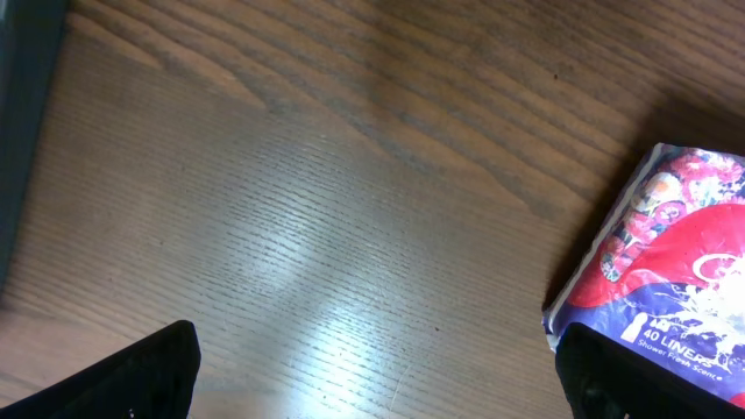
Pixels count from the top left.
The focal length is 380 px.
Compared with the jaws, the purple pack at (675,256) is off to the right.
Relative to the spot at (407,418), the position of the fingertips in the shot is higher.
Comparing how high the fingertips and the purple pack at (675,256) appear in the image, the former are lower.
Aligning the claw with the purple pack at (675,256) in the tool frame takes 5.4 in to the right and 0.8 in down.
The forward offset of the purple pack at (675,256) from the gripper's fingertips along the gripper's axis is 2.8 in.
